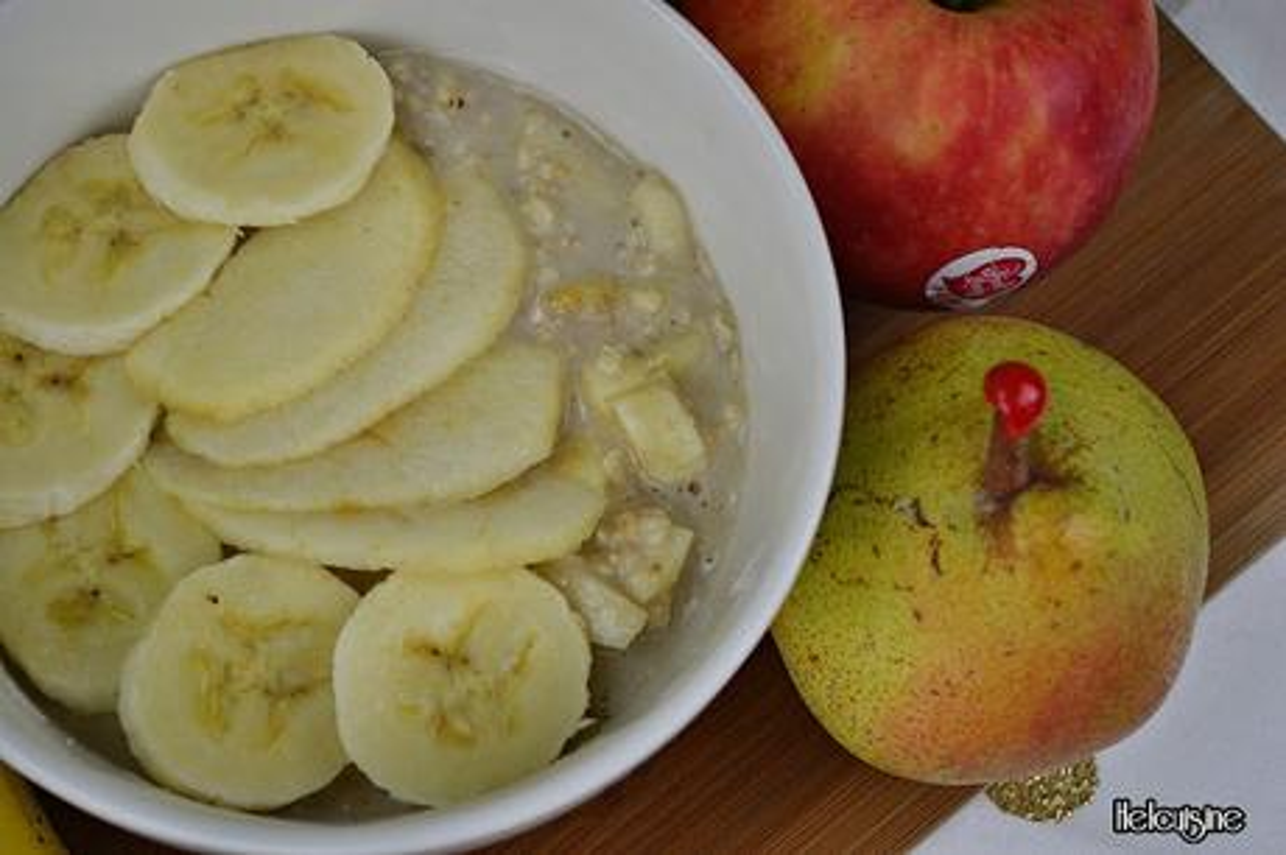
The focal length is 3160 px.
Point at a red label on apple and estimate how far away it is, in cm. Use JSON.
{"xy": [982, 278], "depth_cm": 53.7}
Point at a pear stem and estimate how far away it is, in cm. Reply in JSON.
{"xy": [1005, 465], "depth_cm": 48.6}
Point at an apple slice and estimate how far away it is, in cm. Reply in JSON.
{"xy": [440, 529], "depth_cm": 48.6}
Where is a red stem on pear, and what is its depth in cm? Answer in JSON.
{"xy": [1010, 428], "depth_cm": 47.3}
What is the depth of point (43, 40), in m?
0.503
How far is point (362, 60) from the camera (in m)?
0.514
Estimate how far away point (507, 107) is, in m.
0.529
